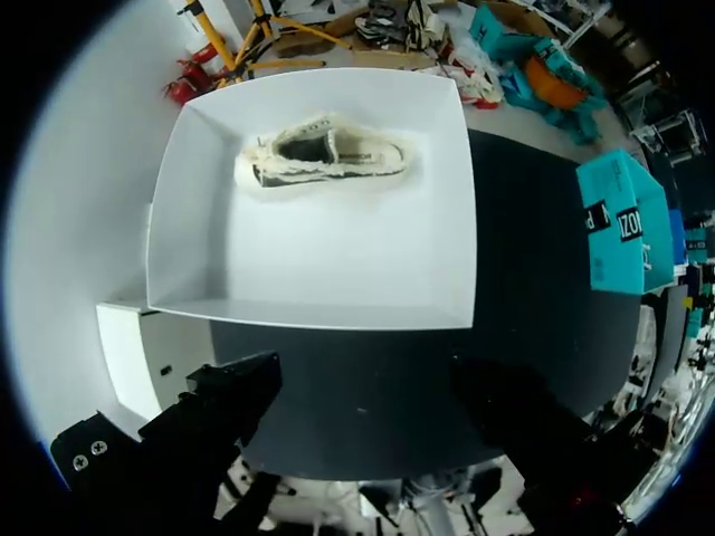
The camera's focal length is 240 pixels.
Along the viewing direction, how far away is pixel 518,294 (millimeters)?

The depth is 347 millimeters.

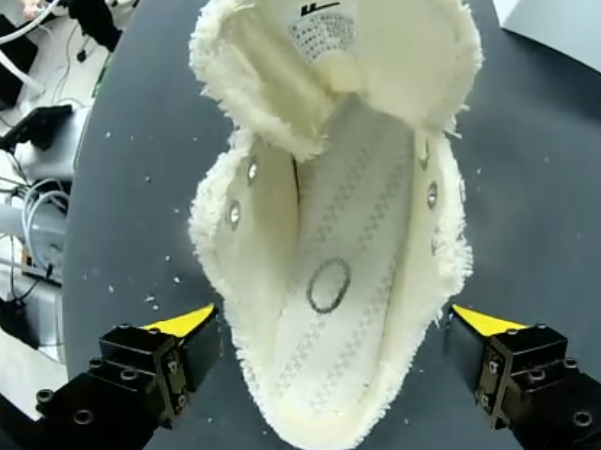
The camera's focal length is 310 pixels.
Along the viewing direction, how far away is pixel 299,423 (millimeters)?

The depth is 141 millimeters.

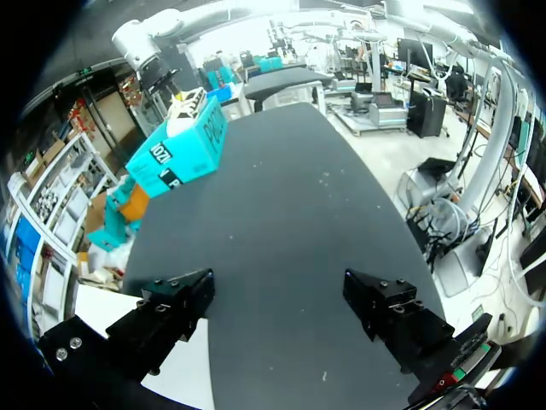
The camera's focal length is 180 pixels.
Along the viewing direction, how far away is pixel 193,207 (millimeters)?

The depth is 430 millimeters.

